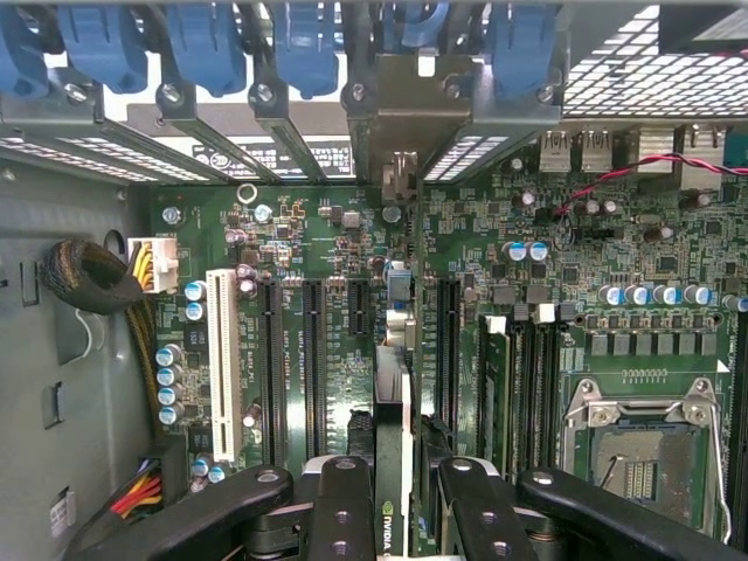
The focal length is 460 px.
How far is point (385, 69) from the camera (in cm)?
9.6
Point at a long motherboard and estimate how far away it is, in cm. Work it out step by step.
Location: (569, 341)
Opposite edges: (159, 334), (736, 357)
Size in the image = √((736 - 159)² + (357 - 334)²) = 577 px
Actual size ≈ 27.3 cm
Depth = focal length · actual size / size in the image = 460 · 27.3 / 577 = 21.8 cm
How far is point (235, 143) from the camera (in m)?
0.130
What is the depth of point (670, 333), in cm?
21.5
